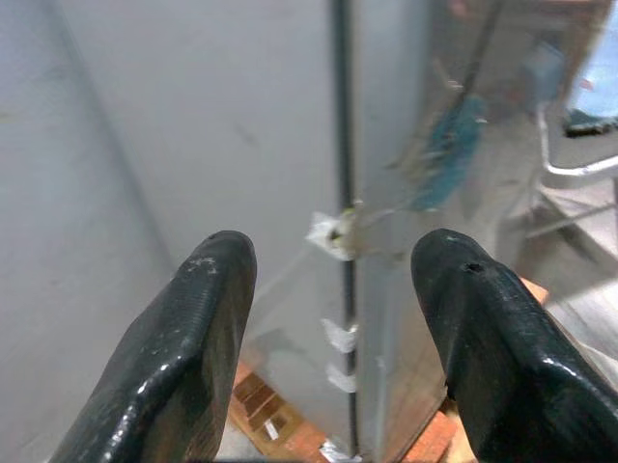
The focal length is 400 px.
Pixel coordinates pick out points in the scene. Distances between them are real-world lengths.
line length point column 319, row 278 to point column 336, row 353:
10.3 centimetres
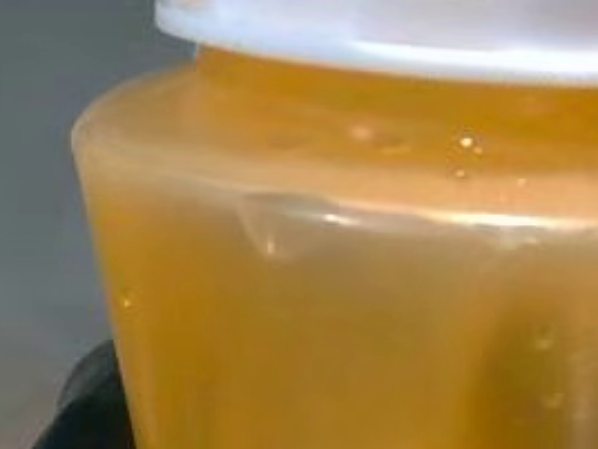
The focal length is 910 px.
line length point column 217, row 34 to point column 447, row 56:
1.6 centimetres
